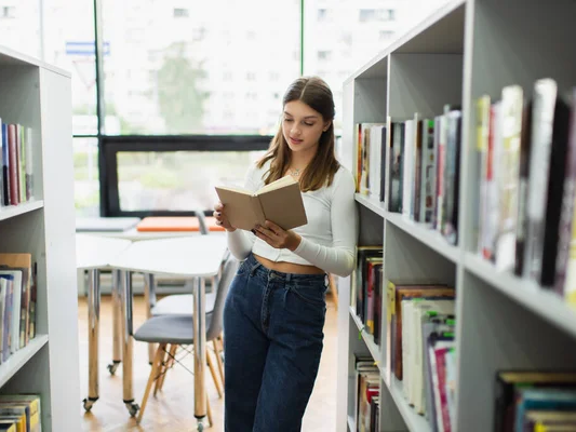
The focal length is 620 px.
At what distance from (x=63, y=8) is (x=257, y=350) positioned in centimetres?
418

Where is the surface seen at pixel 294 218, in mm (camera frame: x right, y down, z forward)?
(18, 7, 1708)

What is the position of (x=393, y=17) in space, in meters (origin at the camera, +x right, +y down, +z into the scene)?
(0.90, -1.68, 5.27)

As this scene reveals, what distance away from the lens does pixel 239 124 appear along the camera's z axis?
5.25 metres

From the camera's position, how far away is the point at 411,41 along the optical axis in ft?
4.65

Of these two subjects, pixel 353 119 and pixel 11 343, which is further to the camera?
pixel 353 119

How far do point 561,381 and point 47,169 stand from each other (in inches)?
61.1

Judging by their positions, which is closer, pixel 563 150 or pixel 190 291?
pixel 563 150

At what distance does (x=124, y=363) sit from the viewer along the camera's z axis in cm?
296

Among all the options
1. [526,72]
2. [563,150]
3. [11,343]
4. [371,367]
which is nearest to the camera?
[563,150]

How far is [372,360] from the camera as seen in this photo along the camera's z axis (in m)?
2.26

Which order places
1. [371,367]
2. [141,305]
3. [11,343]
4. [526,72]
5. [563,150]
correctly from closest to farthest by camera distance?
[563,150] < [526,72] < [11,343] < [371,367] < [141,305]

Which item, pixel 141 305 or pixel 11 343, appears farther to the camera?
pixel 141 305

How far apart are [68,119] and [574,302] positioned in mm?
1842

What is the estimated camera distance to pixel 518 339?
1.03 meters

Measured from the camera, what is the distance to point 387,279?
1.65 meters

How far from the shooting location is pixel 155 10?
5144 mm

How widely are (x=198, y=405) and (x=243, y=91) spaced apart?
314 centimetres

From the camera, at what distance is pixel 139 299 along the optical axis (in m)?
4.94

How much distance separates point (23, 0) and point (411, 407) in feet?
16.0

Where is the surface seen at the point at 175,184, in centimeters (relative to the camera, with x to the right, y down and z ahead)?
(-96, -27, 531)

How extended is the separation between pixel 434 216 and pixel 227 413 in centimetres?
110

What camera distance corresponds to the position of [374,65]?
186cm
